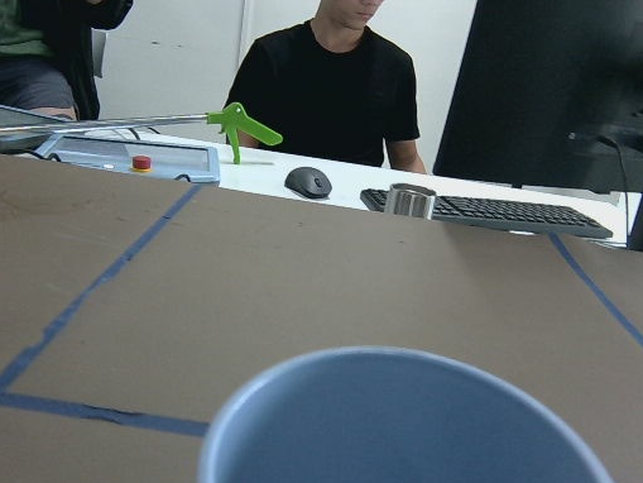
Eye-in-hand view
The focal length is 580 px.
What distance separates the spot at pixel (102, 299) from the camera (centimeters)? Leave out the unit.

38.5

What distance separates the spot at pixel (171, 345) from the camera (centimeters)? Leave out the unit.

34.4

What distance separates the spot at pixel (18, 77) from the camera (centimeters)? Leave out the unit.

149.3

